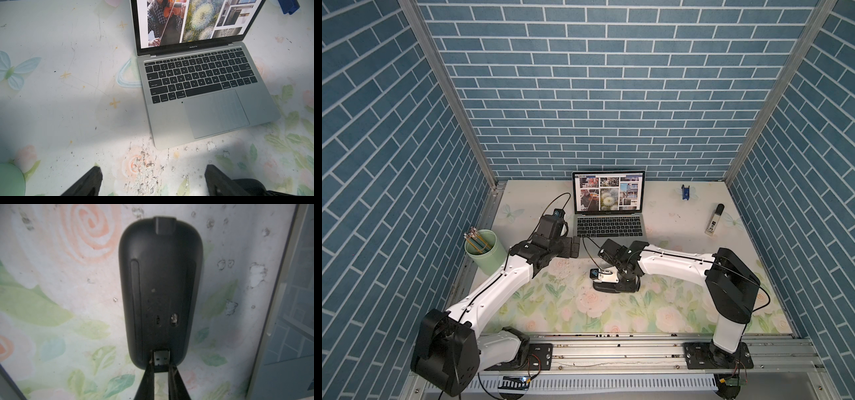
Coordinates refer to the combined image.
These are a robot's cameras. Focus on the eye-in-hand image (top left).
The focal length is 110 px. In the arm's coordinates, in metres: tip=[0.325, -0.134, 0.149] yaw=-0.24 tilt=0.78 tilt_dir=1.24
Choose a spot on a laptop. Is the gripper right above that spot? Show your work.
Laptop: at (168, 122)
Spot straight below the gripper: (147, 152)
Offset right in the image ≈ 0.043 m
Offset up in the image ≈ 0.058 m
Image right, in the arm's axes = (cos(yaw), sin(yaw)) = (cos(-0.24), sin(-0.24)) = (0.971, -0.238)
Image up, in the arm's axes = (-sin(yaw), cos(yaw)) = (0.238, 0.971)
Move = offset right × image right + offset up × image up = 0.043 × (0.971, -0.238) + 0.058 × (0.238, 0.971) = (0.056, 0.046) m
New position = tip + move = (0.325, -0.134) + (0.056, 0.046) = (0.381, -0.088) m
Distance to move = √(0.056² + 0.046²) = 0.072 m
Lined up (within 0.02 m)? 0.072 ≥ 0.02, so no
